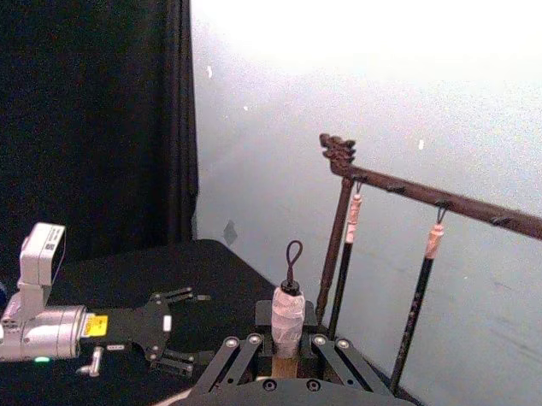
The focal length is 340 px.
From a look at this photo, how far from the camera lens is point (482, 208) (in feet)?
0.801

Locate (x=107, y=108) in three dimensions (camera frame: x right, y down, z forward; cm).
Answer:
(-41.0, -23.6, 83.7)

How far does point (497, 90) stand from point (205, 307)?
577 mm

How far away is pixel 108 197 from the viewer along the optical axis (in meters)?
0.892

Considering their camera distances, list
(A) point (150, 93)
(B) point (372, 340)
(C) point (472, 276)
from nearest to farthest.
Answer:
(C) point (472, 276) → (B) point (372, 340) → (A) point (150, 93)

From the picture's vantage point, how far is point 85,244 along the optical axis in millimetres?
882

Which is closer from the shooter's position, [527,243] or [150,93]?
[527,243]

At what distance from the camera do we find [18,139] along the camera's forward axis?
2.408 ft

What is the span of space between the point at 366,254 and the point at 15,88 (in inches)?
31.10

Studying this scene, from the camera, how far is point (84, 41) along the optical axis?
769 millimetres

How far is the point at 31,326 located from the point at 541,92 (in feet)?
1.883

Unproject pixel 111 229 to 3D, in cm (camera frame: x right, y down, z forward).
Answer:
(-43.8, 7.3, 91.8)

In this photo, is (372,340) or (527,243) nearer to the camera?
(527,243)

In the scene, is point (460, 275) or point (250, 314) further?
point (250, 314)

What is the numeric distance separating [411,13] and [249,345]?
0.461 meters

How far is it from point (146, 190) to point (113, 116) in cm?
21.7

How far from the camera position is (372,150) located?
504mm

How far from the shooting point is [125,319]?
0.394 m

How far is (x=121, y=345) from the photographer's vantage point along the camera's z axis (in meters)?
0.378

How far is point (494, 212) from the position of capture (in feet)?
0.779

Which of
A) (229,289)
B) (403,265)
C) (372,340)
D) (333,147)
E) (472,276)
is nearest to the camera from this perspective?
(333,147)

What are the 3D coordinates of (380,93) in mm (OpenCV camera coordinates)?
(157, -156, 479)

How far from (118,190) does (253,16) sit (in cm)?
55.7
